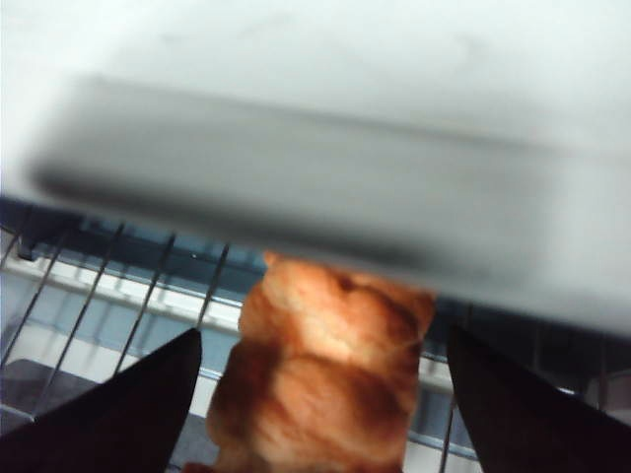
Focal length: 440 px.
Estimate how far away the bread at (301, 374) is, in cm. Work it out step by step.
Physical size: about 4.7 cm
Endpoints: (228, 359), (415, 399)
Size in the image = sqrt((415 - 228)^2 + (399 - 359)^2) = 191 px
Depth = focal length * physical size / size in the image = 440 * 4.7 / 191 = 10.8 cm
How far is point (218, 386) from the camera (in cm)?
10.9
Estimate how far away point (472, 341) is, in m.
0.109
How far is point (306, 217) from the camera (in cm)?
9.1
